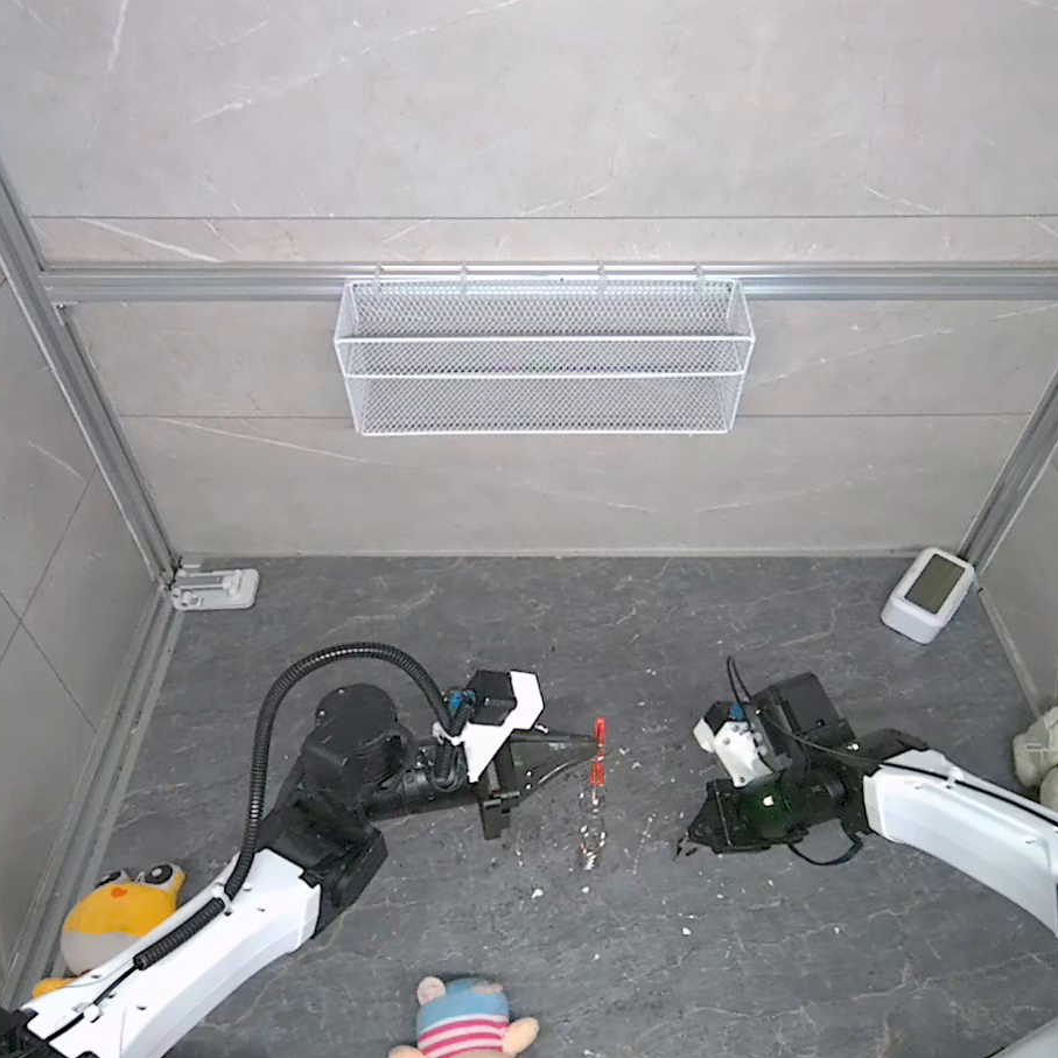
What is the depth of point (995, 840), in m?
0.540
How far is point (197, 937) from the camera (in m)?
0.507
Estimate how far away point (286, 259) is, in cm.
92.8
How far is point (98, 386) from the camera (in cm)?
104.4
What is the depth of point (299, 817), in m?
0.622
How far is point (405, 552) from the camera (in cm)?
125.9
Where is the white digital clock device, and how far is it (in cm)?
(938, 582), 114.9 cm
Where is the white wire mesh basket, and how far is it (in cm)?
(679, 371), 89.9 cm
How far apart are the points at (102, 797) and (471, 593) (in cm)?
53.1
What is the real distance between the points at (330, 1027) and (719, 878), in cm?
42.7
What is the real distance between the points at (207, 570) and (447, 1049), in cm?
75.9
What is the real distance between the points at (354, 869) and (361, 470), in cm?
69.3
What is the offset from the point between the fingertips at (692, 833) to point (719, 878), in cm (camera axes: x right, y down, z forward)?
3.4, 5.6, 2.8
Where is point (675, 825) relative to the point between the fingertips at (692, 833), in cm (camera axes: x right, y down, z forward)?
-0.5, 0.8, 7.2
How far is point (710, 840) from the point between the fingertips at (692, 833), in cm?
9.3
